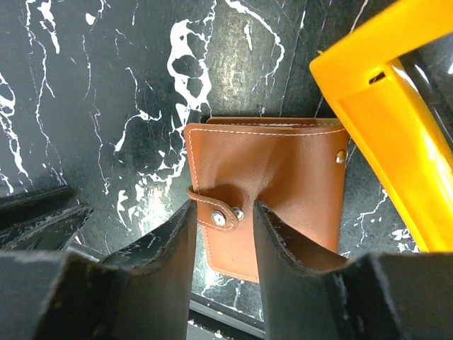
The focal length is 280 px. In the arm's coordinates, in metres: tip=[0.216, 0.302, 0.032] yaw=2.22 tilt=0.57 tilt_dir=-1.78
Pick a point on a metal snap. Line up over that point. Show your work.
Metal snap: pixel (217, 216)
Where the gripper would land: (226, 208)
Error right in the image: about -0.005 m
Error up in the image: about -0.006 m
Image right, in the arm's axes = (cos(yaw), sin(yaw)) = (cos(2.22), sin(2.22)) = (-0.605, 0.797)
Image up, in the arm's axes = (-sin(yaw), cos(yaw)) = (-0.797, -0.605)
Move = error right * image right + error up * image up = -0.005 * (-0.605, 0.797) + (-0.006) * (-0.797, -0.605) = (0.008, 0.000) m
Target = tip + move = (0.216, 0.302) + (0.008, 0.000) = (0.224, 0.302) m
Distance to move = sqrt(0.008^2 + 0.000^2) = 0.008 m
Lined up before the move (within 0.02 m)? 0.008 < 0.02, so yes
